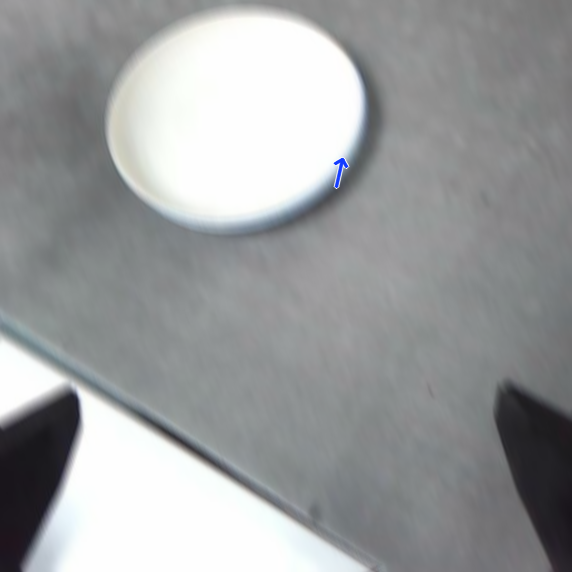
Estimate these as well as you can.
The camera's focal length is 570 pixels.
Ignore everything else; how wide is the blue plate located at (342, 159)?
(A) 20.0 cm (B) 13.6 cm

A

